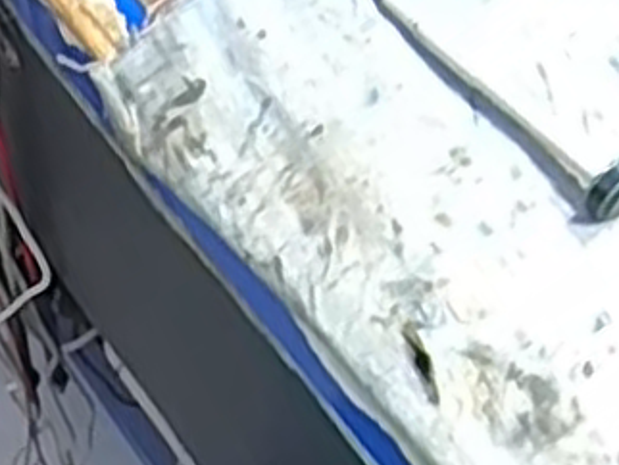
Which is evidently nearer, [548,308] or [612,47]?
[548,308]

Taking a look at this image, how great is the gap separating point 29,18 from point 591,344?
0.23 metres

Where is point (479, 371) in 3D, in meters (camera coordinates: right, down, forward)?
(0.042, 0.034, 0.315)

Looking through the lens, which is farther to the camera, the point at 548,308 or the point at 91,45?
the point at 91,45

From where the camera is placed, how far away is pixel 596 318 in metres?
0.33

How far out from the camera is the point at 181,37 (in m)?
0.36

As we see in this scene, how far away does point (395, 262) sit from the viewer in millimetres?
330

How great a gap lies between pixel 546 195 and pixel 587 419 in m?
0.07

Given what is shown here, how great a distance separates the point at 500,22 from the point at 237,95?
0.273ft

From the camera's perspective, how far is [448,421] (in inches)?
12.22

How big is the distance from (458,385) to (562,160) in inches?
2.99

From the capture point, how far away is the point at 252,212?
33.9 centimetres

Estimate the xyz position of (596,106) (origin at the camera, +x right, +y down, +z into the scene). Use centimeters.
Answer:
(8.2, -3.6, 36.1)

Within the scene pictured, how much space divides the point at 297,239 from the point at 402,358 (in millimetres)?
43

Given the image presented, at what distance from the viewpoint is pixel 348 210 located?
0.34 meters

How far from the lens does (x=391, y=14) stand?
370 millimetres

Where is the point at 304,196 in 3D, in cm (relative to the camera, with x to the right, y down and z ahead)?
(-0.1, -1.0, 34.1)

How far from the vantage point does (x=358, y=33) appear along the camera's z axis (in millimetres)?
370

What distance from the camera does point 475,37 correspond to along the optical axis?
368mm
